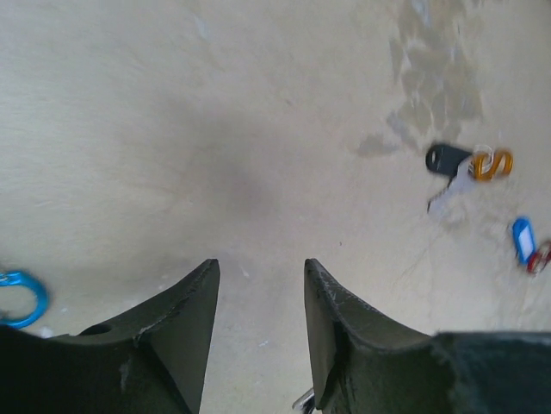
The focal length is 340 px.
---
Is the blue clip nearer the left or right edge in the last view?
right
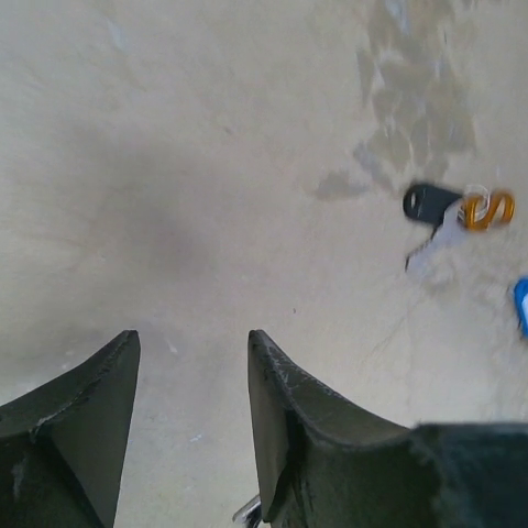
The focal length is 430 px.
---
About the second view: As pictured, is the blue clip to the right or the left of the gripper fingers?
right
